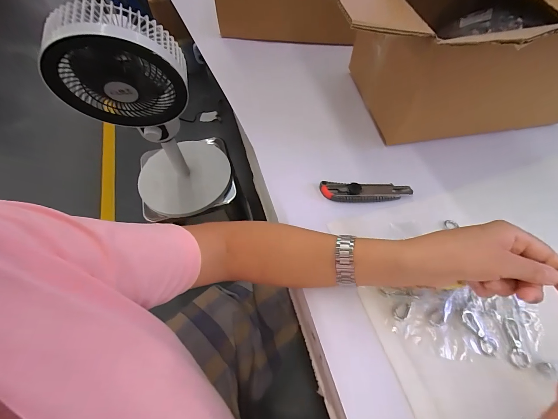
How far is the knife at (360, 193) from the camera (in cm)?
47.3
